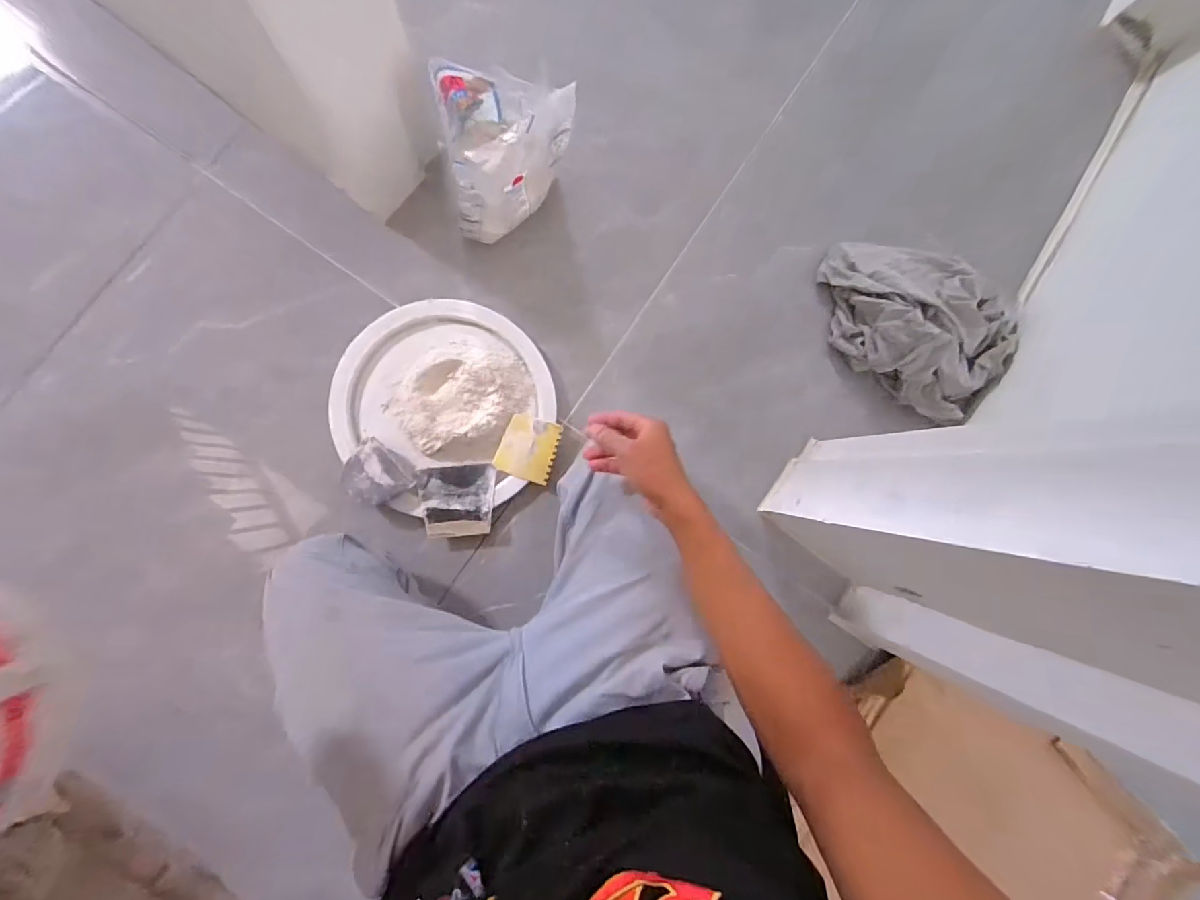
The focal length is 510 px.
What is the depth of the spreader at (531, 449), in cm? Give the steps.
Edge pixels: (539, 419), (517, 478)
True size parallel to the image plane ≈ 8.9 cm
Size in the image = √((539 − 517)² + (478 − 419)²) = 63 px
Distance from the camera = focal length × true size / size in the image = 510 × 8.9 / 63 = 72.0 cm
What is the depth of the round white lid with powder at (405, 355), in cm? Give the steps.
Edge pixels: (327, 414), (548, 366)
True size parallel to the image plane ≈ 32.0 cm
Size in the image = √((548 − 327)² + (414 − 366)²) = 226 px
Distance from the camera = focal length × true size / size in the image = 510 × 32.0 / 226 = 72.2 cm
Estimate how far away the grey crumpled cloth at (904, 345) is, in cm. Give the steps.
Edge pixels: (825, 253), (1000, 379)
True size parallel to the image plane ≈ 33.6 cm
Size in the image = √((1000 − 825)² + (379 − 253)²) = 216 px
Distance from the camera = focal length × true size / size in the image = 510 × 33.6 / 216 = 79.3 cm
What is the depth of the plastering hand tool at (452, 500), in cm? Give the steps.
Edge pixels: (417, 494), (495, 494)
True size parallel to the image plane ≈ 10.9 cm
Size in the image = 495 − 417 = 78 px
Distance from the camera = focal length × true size / size in the image = 510 × 10.9 / 78 = 71.3 cm
